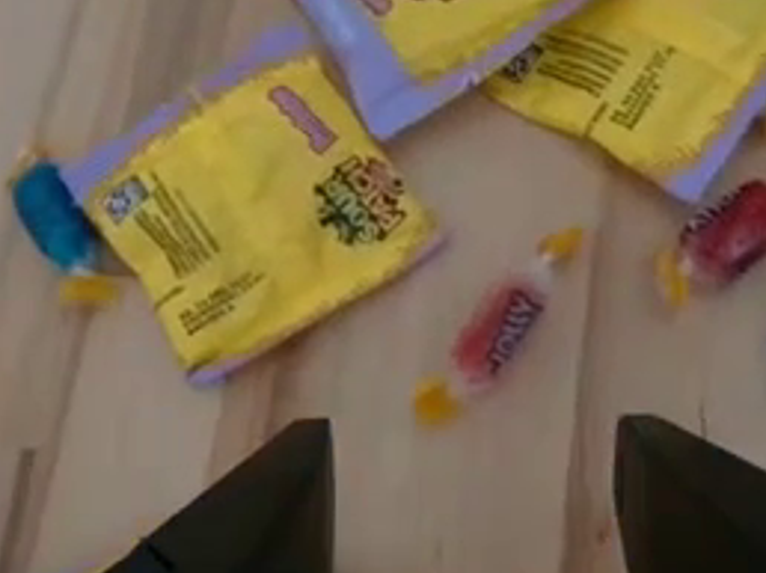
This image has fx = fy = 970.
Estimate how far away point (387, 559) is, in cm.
24.1
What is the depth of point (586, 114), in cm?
25.2
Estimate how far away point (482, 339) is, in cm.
23.7
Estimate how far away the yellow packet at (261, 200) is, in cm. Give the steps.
Real size ≈ 7.2 cm
Opposite edges: (141, 279), (365, 134)
Size in pixels = sqrt((365 - 141)^2 + (279 - 134)^2) = 267 px
Distance = focal length * real size / size in pixels = 970 * 7.2 / 267 = 26.2 cm
